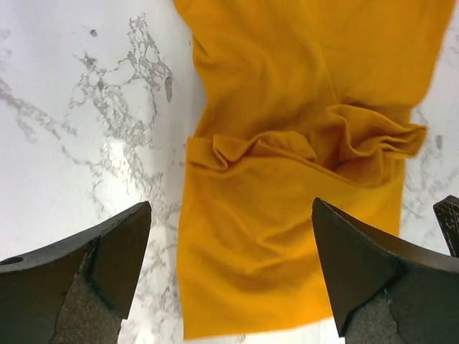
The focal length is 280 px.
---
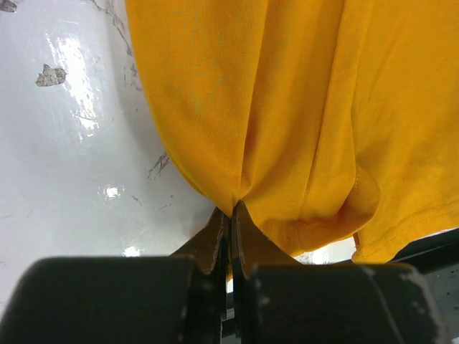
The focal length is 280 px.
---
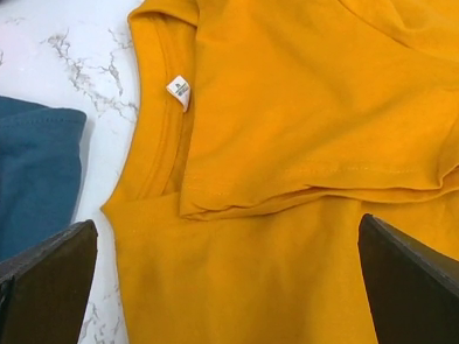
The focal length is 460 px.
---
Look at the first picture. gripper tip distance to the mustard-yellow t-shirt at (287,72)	4.3 inches.
